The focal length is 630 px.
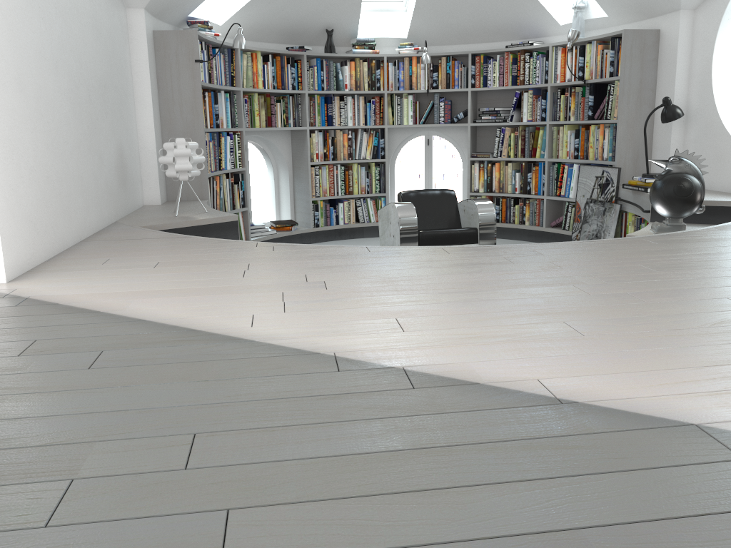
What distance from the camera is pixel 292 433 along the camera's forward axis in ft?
3.94

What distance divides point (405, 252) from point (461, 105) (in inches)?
191

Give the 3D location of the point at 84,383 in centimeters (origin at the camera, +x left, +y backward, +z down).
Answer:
(65, -146, 30)

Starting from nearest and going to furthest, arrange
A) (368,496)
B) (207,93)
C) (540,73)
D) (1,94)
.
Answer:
(368,496) < (1,94) < (207,93) < (540,73)

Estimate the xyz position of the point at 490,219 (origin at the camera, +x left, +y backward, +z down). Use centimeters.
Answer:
(-102, -513, -29)

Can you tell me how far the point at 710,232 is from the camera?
3.24 metres

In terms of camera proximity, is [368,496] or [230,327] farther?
[230,327]

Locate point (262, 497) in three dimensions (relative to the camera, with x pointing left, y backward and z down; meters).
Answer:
(0.16, -0.99, 0.38)

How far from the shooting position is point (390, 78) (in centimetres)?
706

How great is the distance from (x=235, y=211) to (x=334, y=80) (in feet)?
6.40

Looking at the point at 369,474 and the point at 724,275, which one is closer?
the point at 369,474

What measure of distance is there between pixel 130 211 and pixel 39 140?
1698 millimetres

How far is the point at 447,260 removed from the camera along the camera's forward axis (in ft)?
8.88

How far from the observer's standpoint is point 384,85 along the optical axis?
7.08 meters

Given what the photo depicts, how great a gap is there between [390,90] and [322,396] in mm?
6128

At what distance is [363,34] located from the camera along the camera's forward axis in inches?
281

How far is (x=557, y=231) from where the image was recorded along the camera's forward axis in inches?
260

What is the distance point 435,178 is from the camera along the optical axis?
3253 centimetres

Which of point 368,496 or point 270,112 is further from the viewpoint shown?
point 270,112

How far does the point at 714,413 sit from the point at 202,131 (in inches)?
183

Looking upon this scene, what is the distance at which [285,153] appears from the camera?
23.2ft

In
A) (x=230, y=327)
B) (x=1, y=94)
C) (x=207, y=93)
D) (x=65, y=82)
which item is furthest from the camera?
(x=207, y=93)

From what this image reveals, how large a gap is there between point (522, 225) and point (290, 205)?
260 cm
